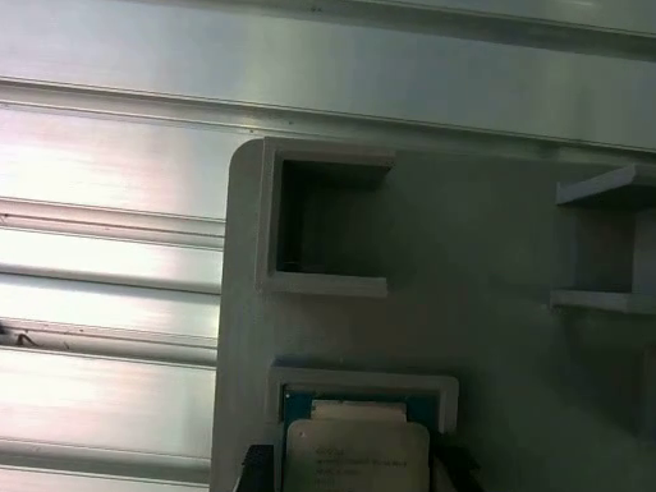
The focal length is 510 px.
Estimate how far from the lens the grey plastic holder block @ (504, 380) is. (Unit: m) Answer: 0.164 metres.
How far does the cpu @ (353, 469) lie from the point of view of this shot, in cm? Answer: 14.6 centimetres.
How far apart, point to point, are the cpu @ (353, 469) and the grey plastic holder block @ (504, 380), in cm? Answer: 5.8 centimetres.
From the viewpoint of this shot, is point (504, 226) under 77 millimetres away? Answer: No.
